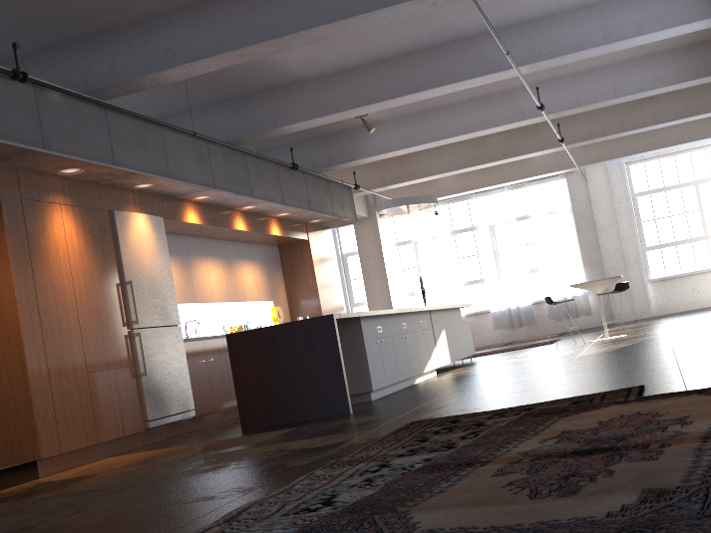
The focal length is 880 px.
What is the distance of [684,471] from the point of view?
2.85m

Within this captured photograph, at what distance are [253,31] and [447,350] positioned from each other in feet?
20.6

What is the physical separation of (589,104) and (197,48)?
662 centimetres

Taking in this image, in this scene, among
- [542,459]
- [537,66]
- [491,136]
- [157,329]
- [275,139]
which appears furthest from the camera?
[491,136]

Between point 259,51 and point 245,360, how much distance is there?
9.65ft

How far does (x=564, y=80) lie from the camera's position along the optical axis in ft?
42.3

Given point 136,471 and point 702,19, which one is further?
point 702,19

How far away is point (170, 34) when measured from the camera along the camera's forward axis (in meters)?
8.40

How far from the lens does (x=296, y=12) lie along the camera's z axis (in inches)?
314

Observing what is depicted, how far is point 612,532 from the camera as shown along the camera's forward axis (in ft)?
7.51

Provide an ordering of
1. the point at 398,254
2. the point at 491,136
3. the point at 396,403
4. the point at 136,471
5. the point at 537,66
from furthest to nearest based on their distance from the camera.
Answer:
the point at 398,254, the point at 491,136, the point at 537,66, the point at 396,403, the point at 136,471

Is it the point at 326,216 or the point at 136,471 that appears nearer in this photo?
the point at 136,471

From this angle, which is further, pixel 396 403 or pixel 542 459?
pixel 396 403

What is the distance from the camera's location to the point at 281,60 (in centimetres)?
1019

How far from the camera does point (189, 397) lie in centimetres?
994

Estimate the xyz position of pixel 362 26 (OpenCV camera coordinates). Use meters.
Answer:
(0.07, -2.18, 8.09)

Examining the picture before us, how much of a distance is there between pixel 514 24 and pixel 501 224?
11717 millimetres

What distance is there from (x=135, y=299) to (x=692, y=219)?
15255mm

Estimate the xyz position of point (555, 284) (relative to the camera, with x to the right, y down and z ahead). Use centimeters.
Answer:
(484, 43, 2102)

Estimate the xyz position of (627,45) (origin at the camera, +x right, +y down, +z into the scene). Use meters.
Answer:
(3.14, -2.56, 10.05)

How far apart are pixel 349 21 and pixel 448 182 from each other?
38.0 feet

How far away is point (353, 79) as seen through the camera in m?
10.9

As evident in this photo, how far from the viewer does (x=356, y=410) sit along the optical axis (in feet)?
28.0
